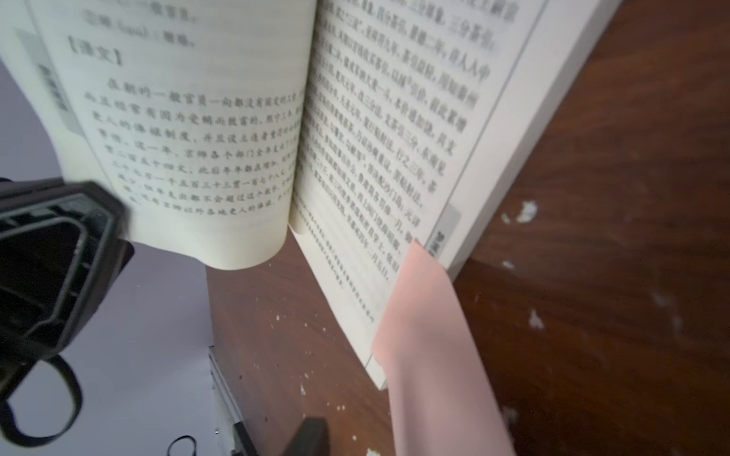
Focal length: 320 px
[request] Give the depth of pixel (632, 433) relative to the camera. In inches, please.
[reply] About 2.3 in.
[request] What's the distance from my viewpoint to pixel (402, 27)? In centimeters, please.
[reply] Depth: 9.4 cm.
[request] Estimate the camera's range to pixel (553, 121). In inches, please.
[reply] About 2.7 in.
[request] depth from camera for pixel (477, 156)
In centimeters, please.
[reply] It's about 8.1 cm away.
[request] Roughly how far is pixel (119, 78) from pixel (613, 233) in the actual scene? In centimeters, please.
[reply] Just about 13.4 cm.
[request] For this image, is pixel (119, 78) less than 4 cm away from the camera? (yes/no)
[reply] No.
